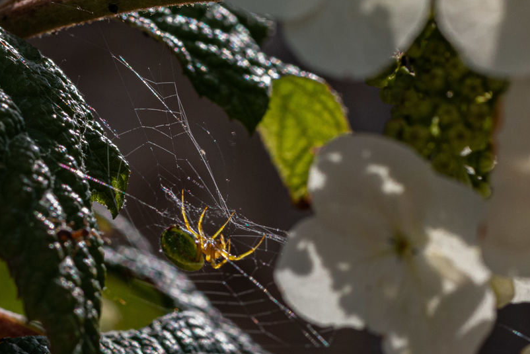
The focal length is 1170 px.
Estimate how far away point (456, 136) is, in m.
0.13
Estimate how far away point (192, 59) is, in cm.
19.0
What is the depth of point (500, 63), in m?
0.12
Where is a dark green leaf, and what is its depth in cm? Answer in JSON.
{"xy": [217, 56], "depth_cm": 19.1}
